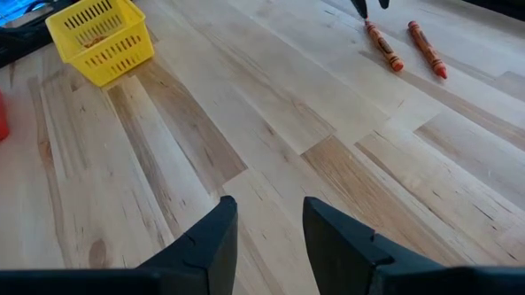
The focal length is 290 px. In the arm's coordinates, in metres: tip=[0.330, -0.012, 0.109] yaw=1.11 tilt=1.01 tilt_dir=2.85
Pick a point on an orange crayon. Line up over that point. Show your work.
Orange crayon: pixel (431, 56)
Going straight down, the gripper lands at: (304, 282)
Error right in the picture ≈ 0.150 m
Error up in the picture ≈ 0.205 m
Picture right, in the arm's axes = (cos(yaw), sin(yaw)) = (cos(1.11), sin(1.11)) = (0.445, 0.896)
Picture up, in the arm's axes = (-sin(yaw), cos(yaw)) = (-0.896, 0.445)
Move = error right × picture right + error up × picture up = 0.150 × (0.445, 0.896) + 0.205 × (-0.896, 0.445) = (-0.117, 0.226) m
Target = tip + move = (0.330, -0.012) + (-0.117, 0.226) = (0.213, 0.214) m
Length of the move = √((-0.117)² + 0.226²) = 0.254 m
Already lined up (within 0.02 m)? 0.254 ≥ 0.02, so no
